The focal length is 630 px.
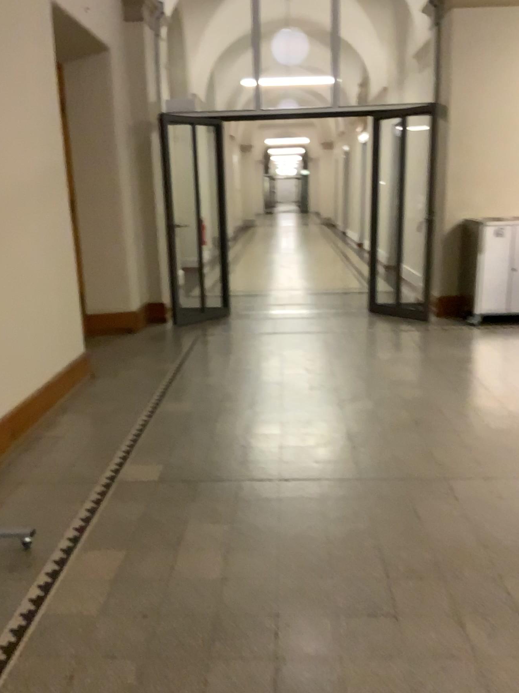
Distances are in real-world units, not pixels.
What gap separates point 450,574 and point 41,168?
320 cm

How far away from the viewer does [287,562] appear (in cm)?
242

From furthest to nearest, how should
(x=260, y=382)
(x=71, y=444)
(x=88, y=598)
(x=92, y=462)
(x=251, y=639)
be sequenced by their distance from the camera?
(x=260, y=382), (x=71, y=444), (x=92, y=462), (x=88, y=598), (x=251, y=639)

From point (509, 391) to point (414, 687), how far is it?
9.66 ft

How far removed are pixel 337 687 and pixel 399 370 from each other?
10.7 ft

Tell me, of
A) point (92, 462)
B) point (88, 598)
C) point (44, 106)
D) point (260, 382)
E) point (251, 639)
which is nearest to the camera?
point (251, 639)

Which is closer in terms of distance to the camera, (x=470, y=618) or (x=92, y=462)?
(x=470, y=618)

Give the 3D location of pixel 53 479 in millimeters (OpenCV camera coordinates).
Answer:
(-1034, 669, 3182)

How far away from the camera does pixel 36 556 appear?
8.20 ft

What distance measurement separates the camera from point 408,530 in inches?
103

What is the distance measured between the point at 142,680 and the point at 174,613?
31 centimetres

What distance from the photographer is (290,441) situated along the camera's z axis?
3.59 metres

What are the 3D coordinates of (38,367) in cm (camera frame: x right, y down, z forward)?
(-133, 13, 383)

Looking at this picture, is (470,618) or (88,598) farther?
(88,598)

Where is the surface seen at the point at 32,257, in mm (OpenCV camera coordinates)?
(-1340, -524, 3740)

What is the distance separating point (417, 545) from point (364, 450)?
3.13 ft

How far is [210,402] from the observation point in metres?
4.28

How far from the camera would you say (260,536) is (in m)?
2.61

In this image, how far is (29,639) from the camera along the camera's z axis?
2037 millimetres

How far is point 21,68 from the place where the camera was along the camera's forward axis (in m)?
3.59

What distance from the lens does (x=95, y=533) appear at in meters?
2.67

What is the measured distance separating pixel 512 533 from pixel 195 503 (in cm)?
136

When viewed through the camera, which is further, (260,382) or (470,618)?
(260,382)
